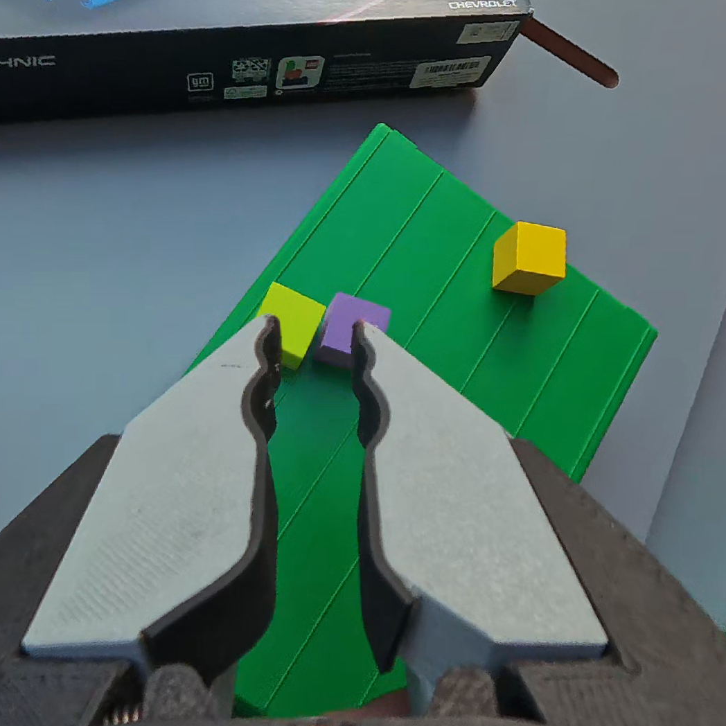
| the spot at pixel (605, 531) distance from viewpoint | 8.1 centimetres |
| the spot at pixel (453, 140)–the spot at pixel (264, 551) distance | 40.9 centimetres |
| closest to lens, the spot at pixel (191, 163) or the spot at pixel (461, 497) | The spot at pixel (461, 497) |
